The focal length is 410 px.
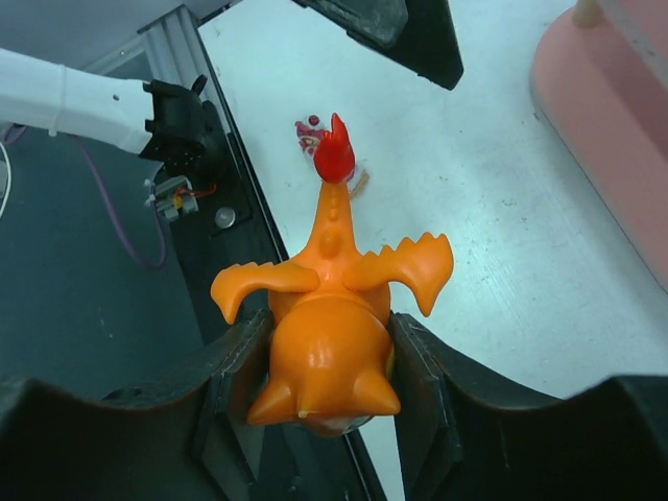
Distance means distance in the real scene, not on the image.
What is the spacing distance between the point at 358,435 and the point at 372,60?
1.565ft

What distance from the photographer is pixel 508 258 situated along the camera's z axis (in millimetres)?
461

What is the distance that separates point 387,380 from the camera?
0.12 meters

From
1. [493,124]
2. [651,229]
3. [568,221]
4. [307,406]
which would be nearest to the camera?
[307,406]

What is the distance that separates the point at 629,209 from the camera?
0.41 metres

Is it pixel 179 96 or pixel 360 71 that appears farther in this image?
pixel 360 71

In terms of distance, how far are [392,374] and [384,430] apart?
38.2 centimetres

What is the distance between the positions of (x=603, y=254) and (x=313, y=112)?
391mm

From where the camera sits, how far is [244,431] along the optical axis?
0.312 ft

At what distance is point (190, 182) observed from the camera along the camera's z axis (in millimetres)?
565

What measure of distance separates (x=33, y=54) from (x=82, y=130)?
0.39m

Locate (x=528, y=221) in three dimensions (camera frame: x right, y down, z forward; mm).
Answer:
(223, -31, 462)

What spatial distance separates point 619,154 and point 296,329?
1.491ft

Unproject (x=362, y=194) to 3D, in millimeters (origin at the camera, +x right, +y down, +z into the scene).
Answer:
(39, -69, 520)

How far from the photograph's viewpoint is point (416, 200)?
50.0 cm

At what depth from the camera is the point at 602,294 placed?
430 millimetres

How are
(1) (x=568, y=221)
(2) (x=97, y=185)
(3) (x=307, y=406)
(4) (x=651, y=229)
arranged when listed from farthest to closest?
(2) (x=97, y=185), (1) (x=568, y=221), (4) (x=651, y=229), (3) (x=307, y=406)

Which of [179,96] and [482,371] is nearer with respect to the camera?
[482,371]

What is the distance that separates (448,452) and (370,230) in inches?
17.46

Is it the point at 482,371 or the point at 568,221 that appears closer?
the point at 482,371

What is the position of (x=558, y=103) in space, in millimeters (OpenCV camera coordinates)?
(251, -161, 450)

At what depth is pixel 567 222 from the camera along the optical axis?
452 mm

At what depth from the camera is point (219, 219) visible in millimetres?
561
